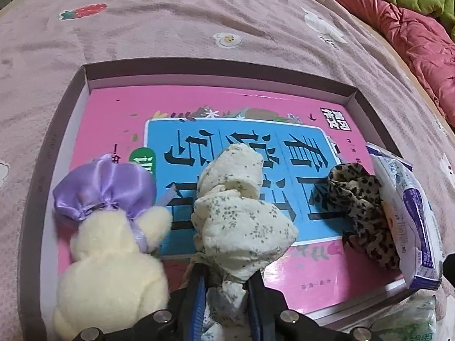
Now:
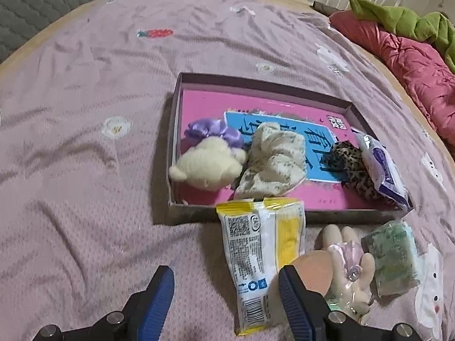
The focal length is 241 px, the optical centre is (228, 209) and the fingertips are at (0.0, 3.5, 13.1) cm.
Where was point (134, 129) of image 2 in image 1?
[10, 178]
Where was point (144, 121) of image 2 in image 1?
[25, 160]
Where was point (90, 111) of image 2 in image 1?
out of view
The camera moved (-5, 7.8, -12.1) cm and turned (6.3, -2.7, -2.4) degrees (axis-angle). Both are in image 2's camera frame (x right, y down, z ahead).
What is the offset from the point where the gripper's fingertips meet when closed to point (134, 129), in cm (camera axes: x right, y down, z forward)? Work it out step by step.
In image 1: (10, 178)
Lens distortion: too large to triangulate
Depth ≈ 25.9 cm
Right of the camera ≈ -11.1 cm
Down from the camera ≈ -9.4 cm
From the fingertips = (right, down, depth) - fingertips = (-11.1, -9.4, 25.9) - (0.0, 3.5, 13.1) = (-11.1, -12.9, 12.8) cm
Between the fingers? no
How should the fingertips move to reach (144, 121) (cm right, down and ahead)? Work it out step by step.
In image 1: (25, 160)
Lens distortion: too large to triangulate
Depth ≈ 26.8 cm
Right of the camera ≈ -10.2 cm
Down from the camera ≈ -10.7 cm
From the fingertips = (right, down, depth) - fingertips = (-10.2, -10.7, 26.8) - (0.0, 3.5, 13.1) = (-10.2, -14.2, 13.7) cm
Between the fingers? no
